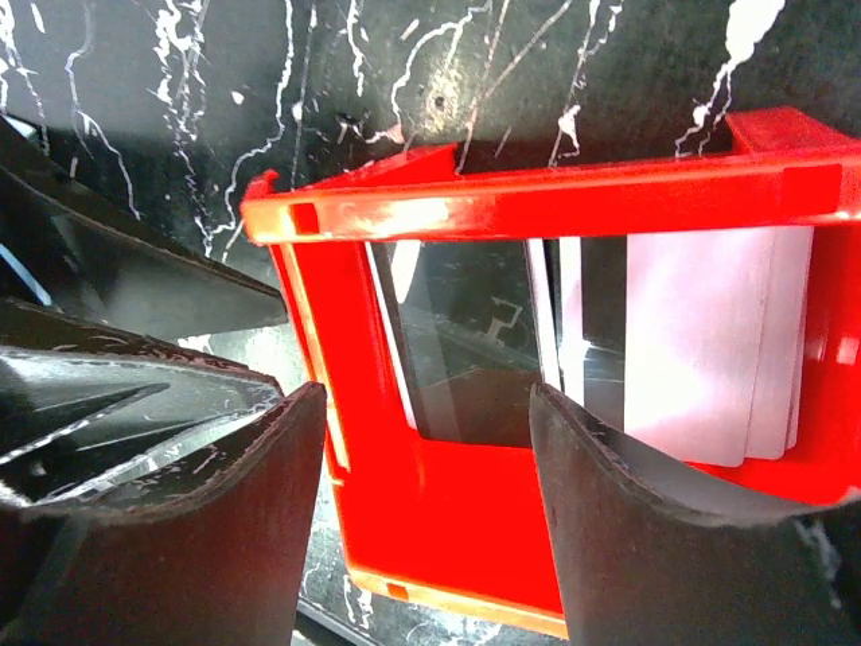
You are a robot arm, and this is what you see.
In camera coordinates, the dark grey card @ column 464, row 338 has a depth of 19.0 cm.
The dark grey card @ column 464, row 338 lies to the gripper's right.
